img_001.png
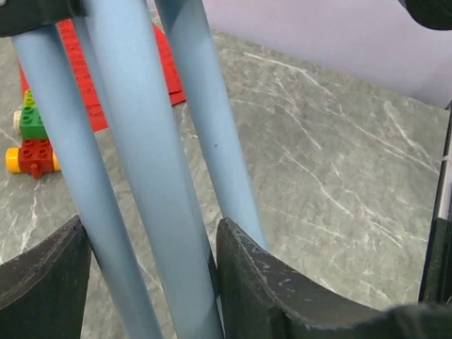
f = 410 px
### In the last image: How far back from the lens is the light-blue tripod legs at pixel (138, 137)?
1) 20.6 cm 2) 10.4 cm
2

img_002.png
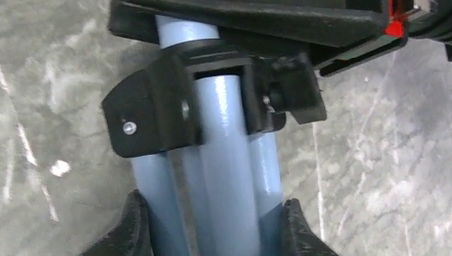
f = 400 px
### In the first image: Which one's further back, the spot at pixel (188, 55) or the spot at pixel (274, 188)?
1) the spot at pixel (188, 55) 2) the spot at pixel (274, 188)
2

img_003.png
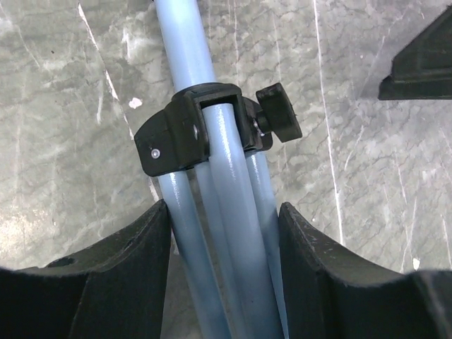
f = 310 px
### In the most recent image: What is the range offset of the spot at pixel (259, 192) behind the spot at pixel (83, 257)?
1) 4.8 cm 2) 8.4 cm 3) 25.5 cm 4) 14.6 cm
1

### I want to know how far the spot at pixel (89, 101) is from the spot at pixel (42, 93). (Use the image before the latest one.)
1.9 cm.

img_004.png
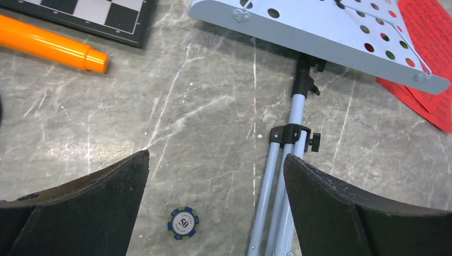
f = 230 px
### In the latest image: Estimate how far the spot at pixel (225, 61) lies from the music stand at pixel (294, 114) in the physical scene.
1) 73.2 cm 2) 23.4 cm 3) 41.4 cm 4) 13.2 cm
4

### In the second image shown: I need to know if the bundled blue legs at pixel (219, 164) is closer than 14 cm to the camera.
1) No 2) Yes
2

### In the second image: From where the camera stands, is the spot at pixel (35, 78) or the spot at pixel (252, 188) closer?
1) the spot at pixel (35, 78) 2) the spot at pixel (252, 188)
2

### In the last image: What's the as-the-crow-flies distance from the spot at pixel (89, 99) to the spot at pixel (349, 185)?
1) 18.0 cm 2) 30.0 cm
2

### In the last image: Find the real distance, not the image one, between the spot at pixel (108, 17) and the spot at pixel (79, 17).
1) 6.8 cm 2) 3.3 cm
2

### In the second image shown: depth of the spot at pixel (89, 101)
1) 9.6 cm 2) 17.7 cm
2

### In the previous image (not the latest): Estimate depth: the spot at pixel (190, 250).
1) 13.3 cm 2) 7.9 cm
1

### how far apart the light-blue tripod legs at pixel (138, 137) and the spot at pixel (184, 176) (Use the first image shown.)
1.7 cm.

